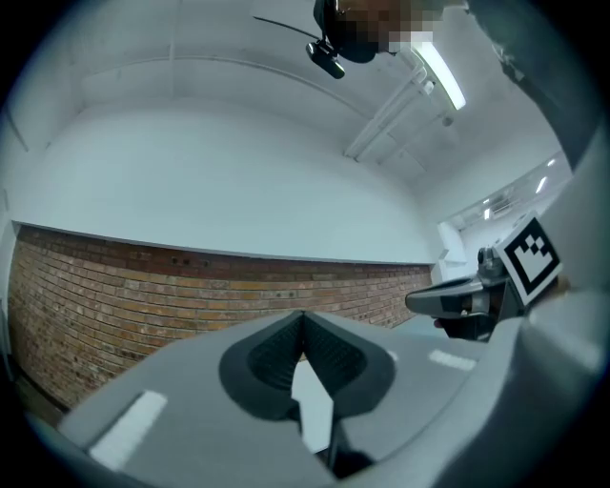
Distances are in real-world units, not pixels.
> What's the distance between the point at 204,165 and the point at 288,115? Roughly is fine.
1234 mm
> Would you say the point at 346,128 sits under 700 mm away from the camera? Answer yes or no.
no
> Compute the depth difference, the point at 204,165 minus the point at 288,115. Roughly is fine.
-575 mm
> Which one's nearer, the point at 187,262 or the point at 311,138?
the point at 187,262
